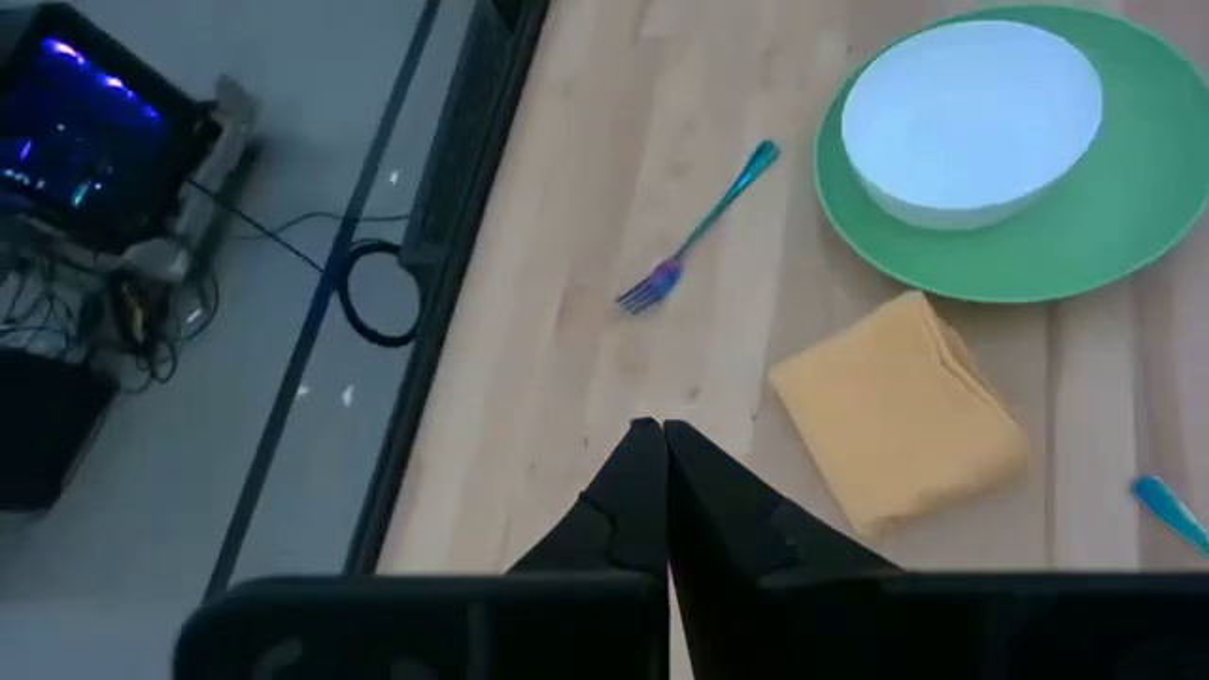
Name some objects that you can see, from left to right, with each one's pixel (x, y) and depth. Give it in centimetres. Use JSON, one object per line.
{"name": "iridescent fork", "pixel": [662, 280], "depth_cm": 53.0}
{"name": "teal utensil handle", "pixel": [764, 155], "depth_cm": 54.1}
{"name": "folded yellow cloth", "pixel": [894, 412], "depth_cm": 38.9}
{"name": "white bowl", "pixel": [966, 123], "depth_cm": 43.6}
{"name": "green plate", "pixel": [1141, 186], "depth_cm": 41.8}
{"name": "teal utensil handle", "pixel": [1151, 492], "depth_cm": 36.9}

